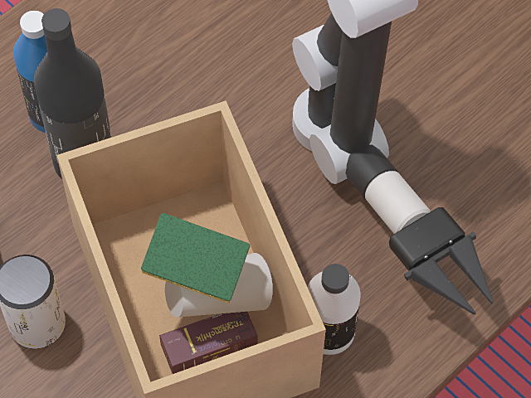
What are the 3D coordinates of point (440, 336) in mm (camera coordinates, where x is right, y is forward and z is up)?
(205, 1753, -160)

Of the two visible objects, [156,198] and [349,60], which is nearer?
[349,60]

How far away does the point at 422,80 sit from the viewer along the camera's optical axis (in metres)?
1.917

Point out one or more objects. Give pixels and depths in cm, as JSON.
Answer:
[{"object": "can", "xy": [31, 302], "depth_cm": 163.6}, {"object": "bottle", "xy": [69, 90], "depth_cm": 166.4}]

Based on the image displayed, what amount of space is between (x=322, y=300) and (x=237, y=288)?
0.101 metres

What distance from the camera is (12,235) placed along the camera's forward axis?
180.9 centimetres

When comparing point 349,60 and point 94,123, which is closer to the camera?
point 349,60

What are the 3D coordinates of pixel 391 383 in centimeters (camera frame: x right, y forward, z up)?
(14.4, 172.5, -21.2)

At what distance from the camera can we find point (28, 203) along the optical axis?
1.830 meters

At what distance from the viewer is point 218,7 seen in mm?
1968

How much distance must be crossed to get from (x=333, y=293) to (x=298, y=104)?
1.044ft

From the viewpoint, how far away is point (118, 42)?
1.941m

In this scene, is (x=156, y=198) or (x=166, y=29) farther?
(x=166, y=29)

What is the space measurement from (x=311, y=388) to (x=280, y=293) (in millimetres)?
114

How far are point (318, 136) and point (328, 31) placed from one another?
177 mm

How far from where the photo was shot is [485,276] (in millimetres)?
1789

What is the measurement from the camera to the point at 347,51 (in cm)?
160.8

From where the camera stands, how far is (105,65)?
1.924 metres
